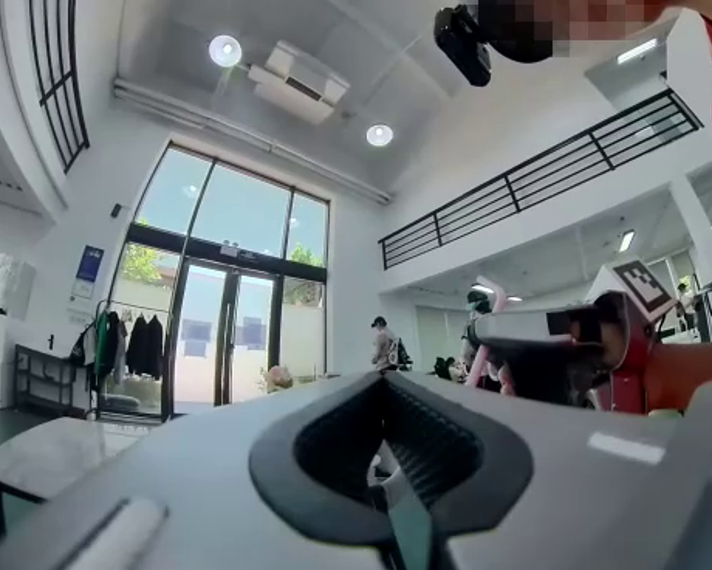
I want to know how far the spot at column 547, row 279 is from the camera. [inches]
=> about 188.4 inches
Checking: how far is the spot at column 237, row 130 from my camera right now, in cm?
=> about 340.6 centimeters
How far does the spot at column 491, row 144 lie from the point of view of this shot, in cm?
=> about 333.3 centimeters
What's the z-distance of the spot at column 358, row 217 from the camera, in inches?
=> about 204.4 inches
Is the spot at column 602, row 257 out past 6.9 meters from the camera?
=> no
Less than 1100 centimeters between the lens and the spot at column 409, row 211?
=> yes
